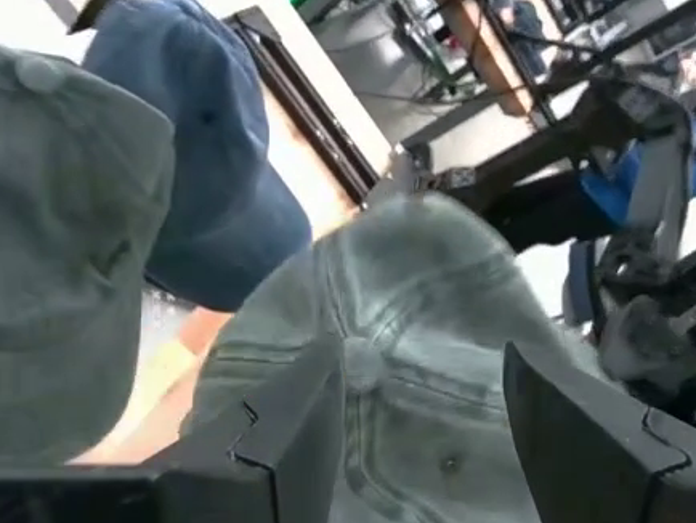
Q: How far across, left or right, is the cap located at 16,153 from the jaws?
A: 17.2 cm left
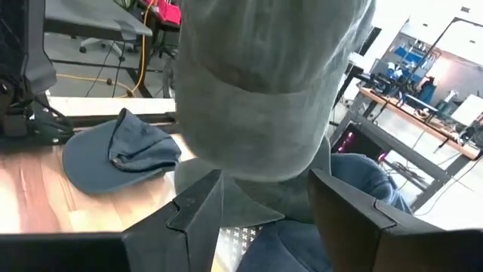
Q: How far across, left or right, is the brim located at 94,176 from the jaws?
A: 29.1 cm left
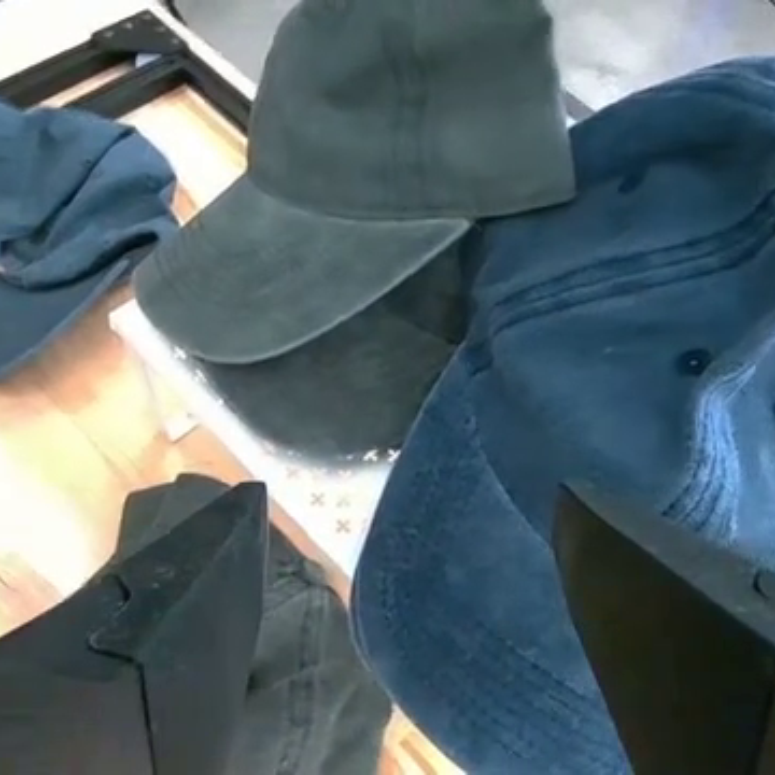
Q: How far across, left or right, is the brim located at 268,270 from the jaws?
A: 4.6 cm left
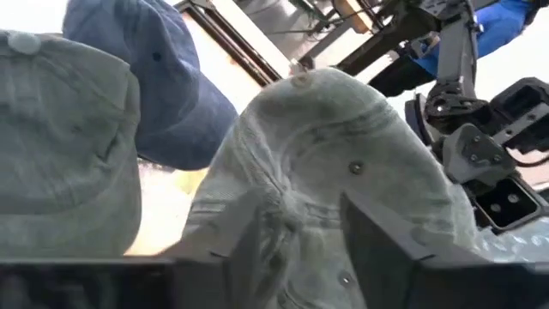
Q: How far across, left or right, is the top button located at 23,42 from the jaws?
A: 18.2 cm left
